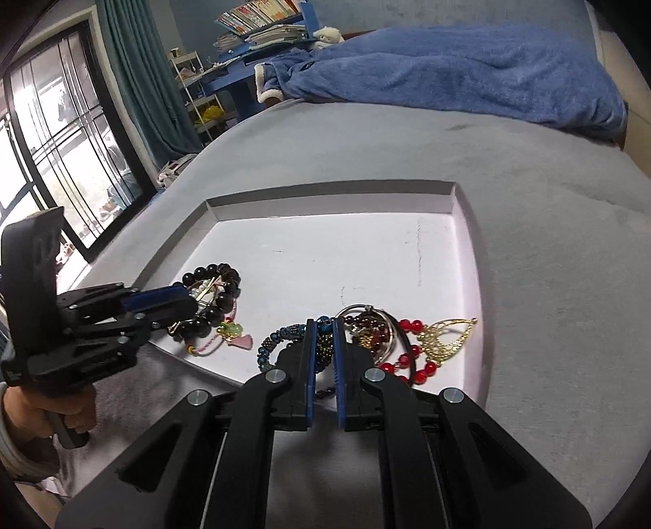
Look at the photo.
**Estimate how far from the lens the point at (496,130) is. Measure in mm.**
Around 380 millimeters

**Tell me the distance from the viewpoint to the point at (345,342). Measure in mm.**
Around 99 millimeters

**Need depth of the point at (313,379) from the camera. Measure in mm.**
Around 82 millimeters

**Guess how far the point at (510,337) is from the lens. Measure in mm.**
Around 126 millimeters

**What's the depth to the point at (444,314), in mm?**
Around 150 millimeters

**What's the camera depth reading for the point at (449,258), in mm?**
Around 179 millimeters

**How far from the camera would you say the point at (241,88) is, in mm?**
Around 1467 millimeters

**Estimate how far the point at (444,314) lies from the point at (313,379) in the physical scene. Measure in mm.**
Around 109 millimeters

